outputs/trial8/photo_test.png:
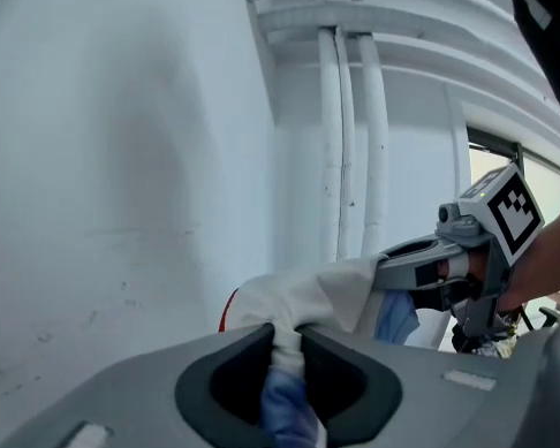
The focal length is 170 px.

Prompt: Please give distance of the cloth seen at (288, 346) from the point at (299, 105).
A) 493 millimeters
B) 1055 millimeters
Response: B) 1055 millimeters

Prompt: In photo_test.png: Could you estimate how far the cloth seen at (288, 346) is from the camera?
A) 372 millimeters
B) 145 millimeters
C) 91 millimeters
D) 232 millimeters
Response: C) 91 millimeters

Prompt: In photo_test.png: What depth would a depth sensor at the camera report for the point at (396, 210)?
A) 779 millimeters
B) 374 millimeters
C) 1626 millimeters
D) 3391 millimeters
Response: A) 779 millimeters

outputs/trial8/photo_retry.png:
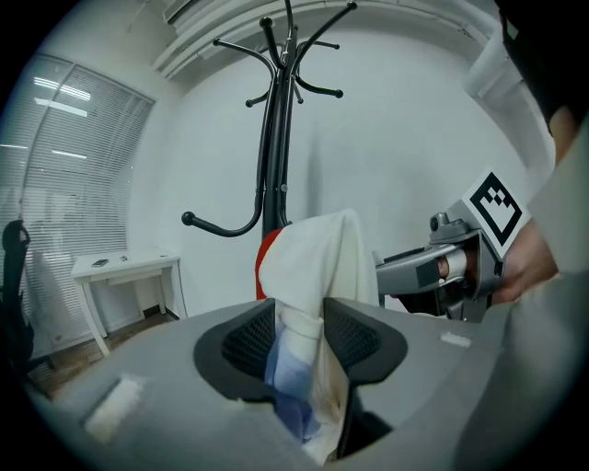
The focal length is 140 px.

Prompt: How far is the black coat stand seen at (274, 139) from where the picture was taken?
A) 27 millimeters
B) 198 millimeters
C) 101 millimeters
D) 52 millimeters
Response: B) 198 millimeters

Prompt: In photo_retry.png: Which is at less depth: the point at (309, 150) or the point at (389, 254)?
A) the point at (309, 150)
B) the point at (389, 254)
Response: B) the point at (389, 254)

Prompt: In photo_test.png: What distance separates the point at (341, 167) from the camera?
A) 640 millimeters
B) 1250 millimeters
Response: A) 640 millimeters

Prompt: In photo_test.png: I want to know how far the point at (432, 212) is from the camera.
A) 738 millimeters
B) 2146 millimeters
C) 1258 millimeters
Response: A) 738 millimeters

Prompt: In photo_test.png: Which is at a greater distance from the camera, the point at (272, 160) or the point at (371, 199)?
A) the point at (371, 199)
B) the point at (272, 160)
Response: B) the point at (272, 160)

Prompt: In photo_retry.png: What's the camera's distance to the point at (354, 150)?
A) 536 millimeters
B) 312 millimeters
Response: A) 536 millimeters

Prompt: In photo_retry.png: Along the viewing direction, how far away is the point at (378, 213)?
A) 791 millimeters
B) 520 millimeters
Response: B) 520 millimeters

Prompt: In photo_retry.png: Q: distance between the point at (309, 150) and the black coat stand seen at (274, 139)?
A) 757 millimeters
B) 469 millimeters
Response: B) 469 millimeters

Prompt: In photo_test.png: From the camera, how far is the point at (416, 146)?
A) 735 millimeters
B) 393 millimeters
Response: A) 735 millimeters

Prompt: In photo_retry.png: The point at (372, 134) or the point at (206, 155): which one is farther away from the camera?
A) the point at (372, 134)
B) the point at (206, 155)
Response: B) the point at (206, 155)

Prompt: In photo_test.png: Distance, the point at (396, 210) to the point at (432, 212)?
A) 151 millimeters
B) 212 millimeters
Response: B) 212 millimeters

